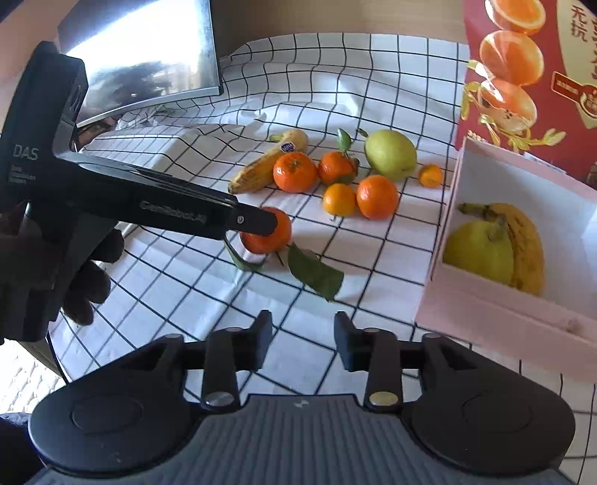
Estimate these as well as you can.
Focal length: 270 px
Out of the spot at (133,229) and the spot at (460,252), the one further from the camera is the spot at (133,229).
The 3D distance between the spot at (460,252) and the spot at (222,432) comes to 6.8 inches.
Looking through the camera, the spot at (461,40) is about 10.7 inches away.
The depth of the spot at (114,354) is 7.9 inches.
In this photo, of the spot at (410,92) and the spot at (222,432), the one closer to the camera is the spot at (222,432).
distance from the spot at (410,92) to the spot at (152,203) is roughly 16.1 inches
From the spot at (461,40) to the spot at (114,354) it is 22.9 inches.
